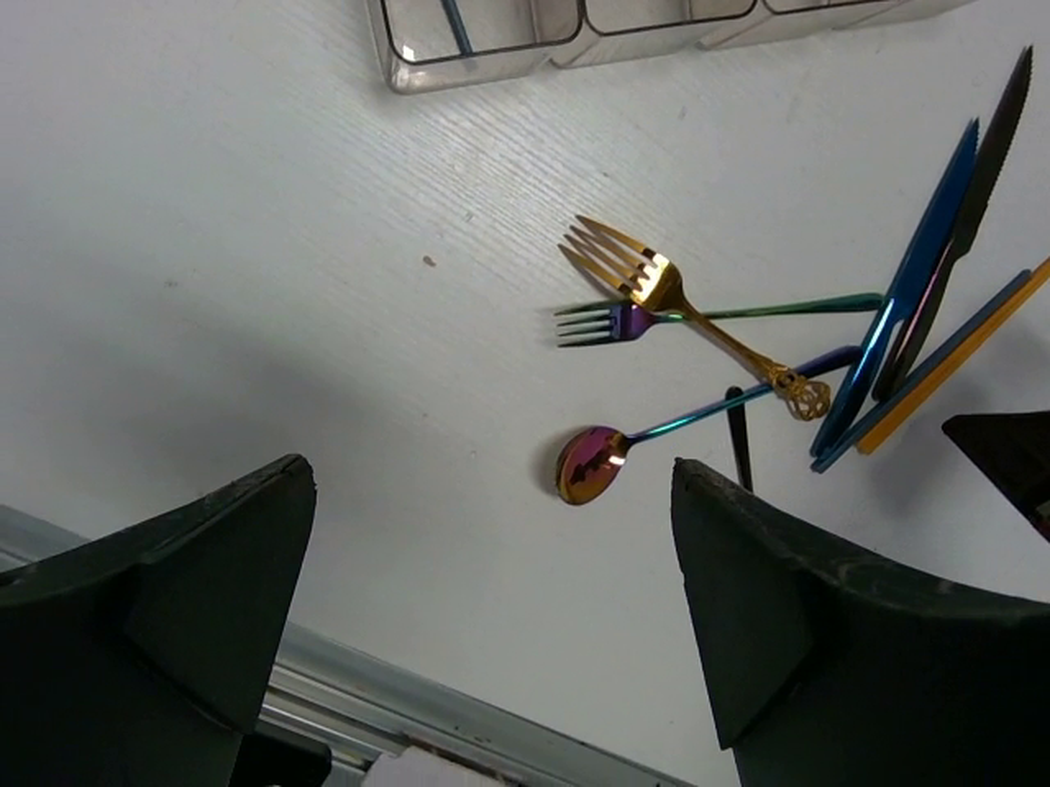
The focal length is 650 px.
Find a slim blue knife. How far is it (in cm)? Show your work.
Location: (906, 291)
Opposite edges: (829, 449), (977, 143)
Apparent span = √((977 - 829)² + (449 - 143)²) = 340 px
Real span ≈ 19.8 cm
Distance from the camera = focal length × real span / apparent span = 650 × 19.8 / 340 = 37.9 cm
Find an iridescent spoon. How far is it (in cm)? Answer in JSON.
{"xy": [593, 458], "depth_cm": 34.8}
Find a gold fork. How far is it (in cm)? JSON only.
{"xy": [650, 279], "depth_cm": 33.8}
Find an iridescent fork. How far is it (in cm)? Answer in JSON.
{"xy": [602, 320], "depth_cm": 34.8}
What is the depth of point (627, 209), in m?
0.338
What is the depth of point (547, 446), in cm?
36.1
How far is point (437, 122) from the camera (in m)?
0.307
